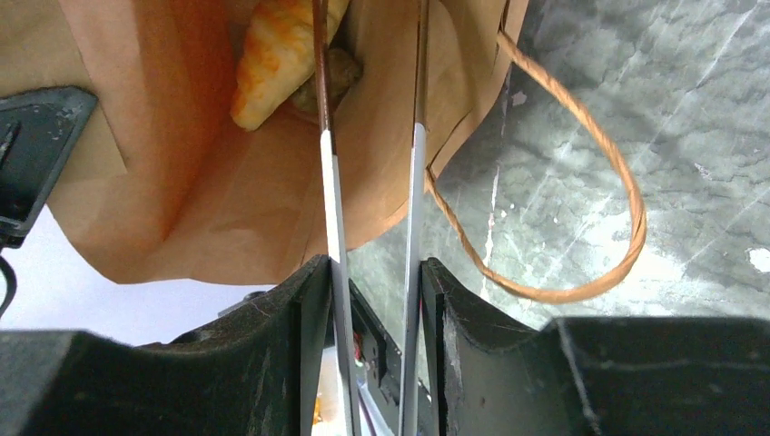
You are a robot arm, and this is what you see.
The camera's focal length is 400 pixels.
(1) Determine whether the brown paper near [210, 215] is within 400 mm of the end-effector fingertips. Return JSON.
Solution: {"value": true}
